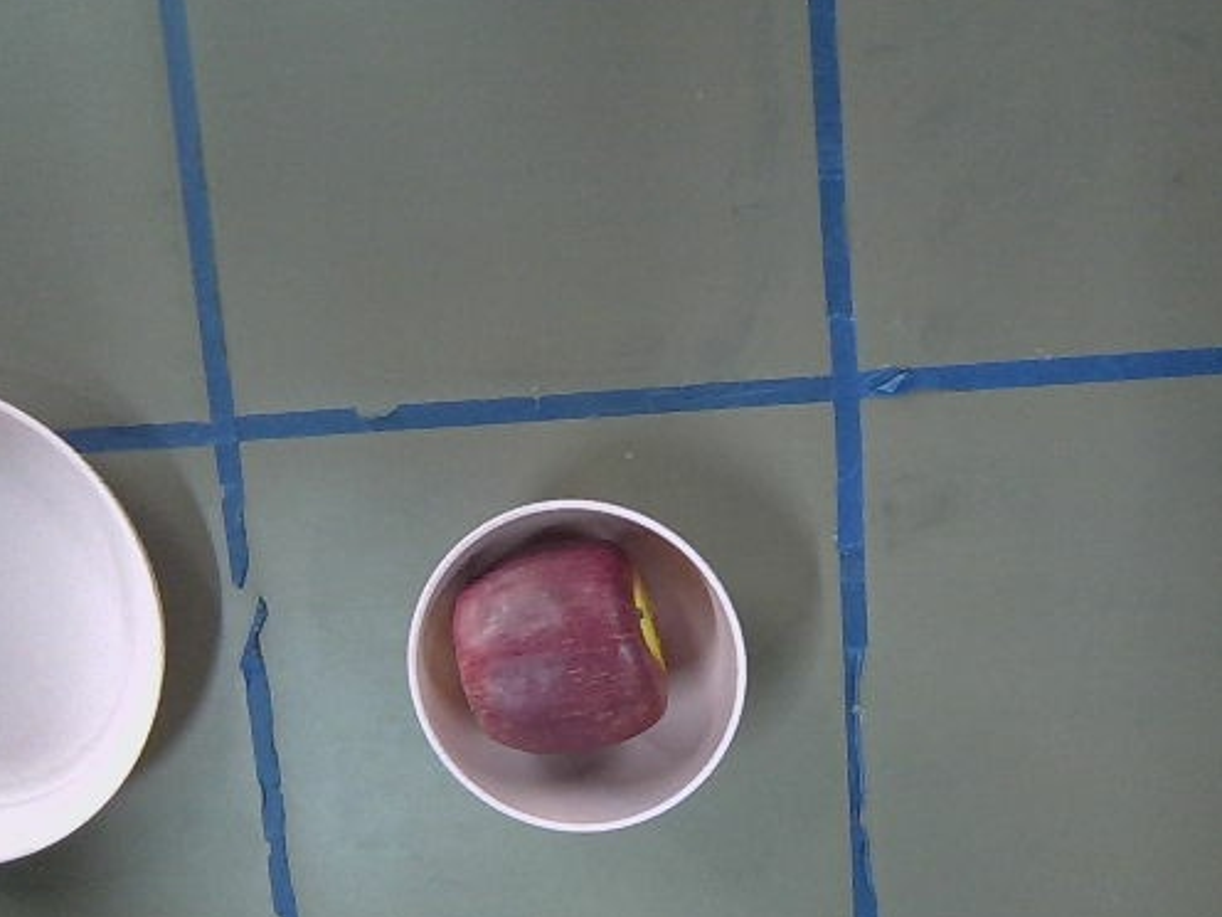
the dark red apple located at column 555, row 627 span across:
69 millimeters
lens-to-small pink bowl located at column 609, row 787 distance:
430 millimeters
